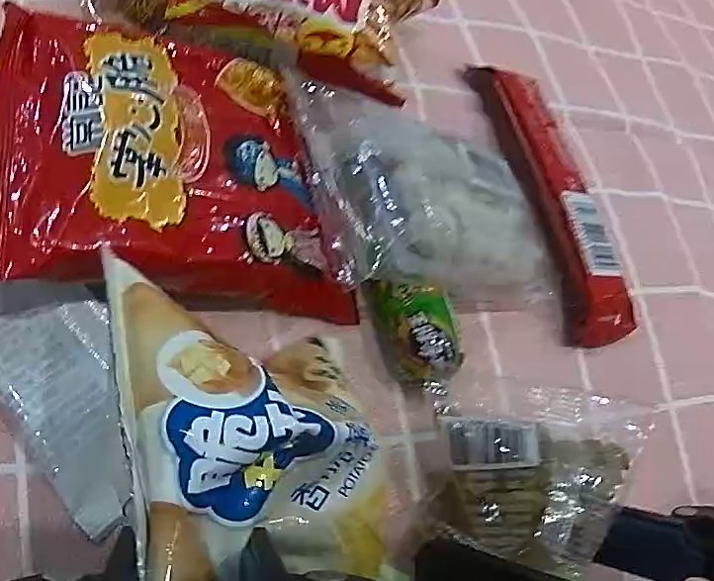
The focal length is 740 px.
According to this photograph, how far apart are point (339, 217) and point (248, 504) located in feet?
0.331

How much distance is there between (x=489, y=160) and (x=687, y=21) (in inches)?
10.47

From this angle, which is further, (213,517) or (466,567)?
(466,567)

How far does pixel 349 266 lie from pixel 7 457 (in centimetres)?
11.3

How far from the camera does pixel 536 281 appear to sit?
0.265 meters

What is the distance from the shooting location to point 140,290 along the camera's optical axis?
0.468 ft

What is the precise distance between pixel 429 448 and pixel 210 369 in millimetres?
110

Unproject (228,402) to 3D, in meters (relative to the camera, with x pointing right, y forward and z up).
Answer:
(-0.024, 0.136, -0.021)

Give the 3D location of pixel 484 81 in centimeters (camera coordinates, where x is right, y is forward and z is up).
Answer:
(5.6, 30.5, 8.9)

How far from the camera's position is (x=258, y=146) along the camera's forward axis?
220 millimetres

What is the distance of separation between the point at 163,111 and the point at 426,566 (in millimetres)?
145

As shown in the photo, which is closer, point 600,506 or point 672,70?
point 600,506

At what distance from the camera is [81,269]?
6.94 inches

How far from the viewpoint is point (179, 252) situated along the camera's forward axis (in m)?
0.190

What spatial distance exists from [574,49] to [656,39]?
80 mm

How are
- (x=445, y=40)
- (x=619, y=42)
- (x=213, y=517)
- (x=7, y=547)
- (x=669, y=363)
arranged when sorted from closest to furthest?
1. (x=213, y=517)
2. (x=7, y=547)
3. (x=669, y=363)
4. (x=445, y=40)
5. (x=619, y=42)

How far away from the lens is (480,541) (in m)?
0.190

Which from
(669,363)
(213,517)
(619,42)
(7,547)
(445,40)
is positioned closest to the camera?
(213,517)

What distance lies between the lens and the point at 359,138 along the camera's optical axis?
0.221 metres

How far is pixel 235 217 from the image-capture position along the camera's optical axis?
0.206m

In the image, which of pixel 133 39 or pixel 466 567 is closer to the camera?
pixel 466 567

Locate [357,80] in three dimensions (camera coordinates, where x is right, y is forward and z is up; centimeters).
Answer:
(0.2, 24.1, 7.0)

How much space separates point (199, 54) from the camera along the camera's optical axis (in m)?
0.223
